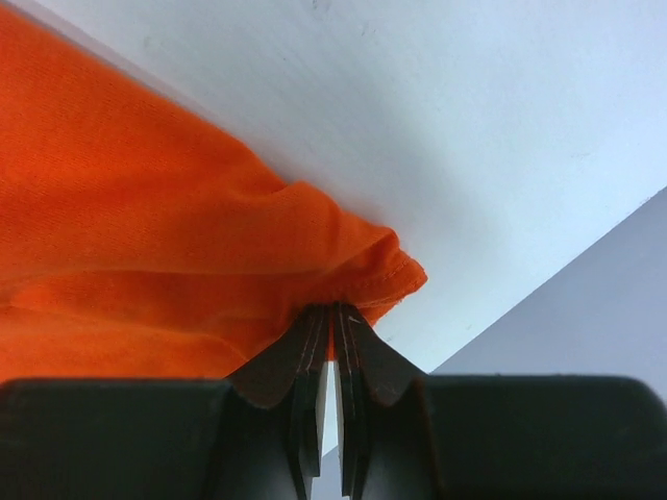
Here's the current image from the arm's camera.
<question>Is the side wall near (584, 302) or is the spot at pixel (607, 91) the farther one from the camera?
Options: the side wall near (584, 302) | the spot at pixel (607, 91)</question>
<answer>the side wall near (584, 302)</answer>
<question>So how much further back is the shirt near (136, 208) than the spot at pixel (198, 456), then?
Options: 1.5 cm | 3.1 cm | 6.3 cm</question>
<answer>6.3 cm</answer>
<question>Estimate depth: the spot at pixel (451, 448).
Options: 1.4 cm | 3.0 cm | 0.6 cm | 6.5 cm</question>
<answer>3.0 cm</answer>
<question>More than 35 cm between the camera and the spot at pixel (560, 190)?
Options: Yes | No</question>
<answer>No</answer>
